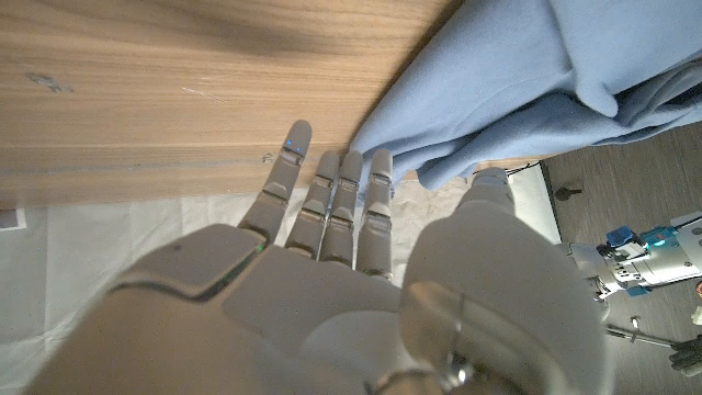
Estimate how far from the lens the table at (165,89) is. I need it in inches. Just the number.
8.4

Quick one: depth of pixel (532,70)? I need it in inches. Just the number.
8.5

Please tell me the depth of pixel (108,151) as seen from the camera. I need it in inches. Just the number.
12.3

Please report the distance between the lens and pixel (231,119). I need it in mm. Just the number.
277

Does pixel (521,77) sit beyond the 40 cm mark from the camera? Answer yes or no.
No.

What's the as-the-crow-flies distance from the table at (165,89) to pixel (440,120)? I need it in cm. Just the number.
29.7

